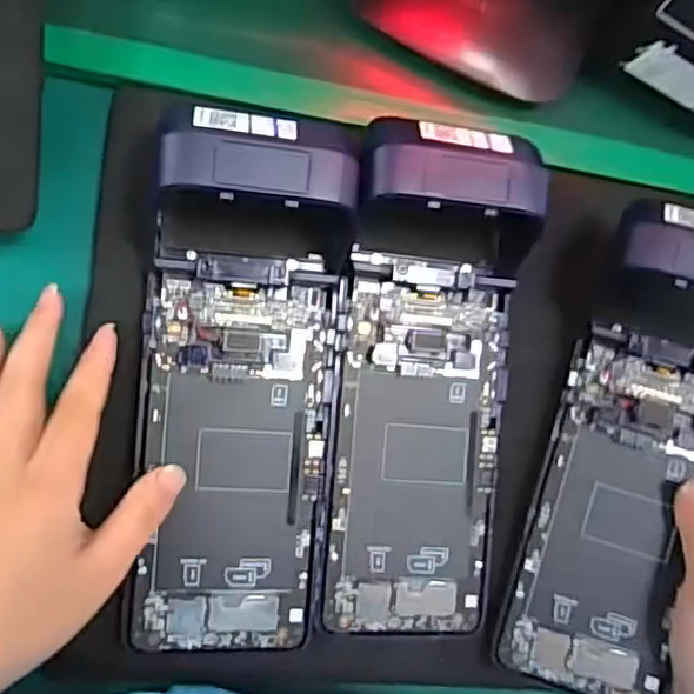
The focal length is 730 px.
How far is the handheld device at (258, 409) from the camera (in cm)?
31.1
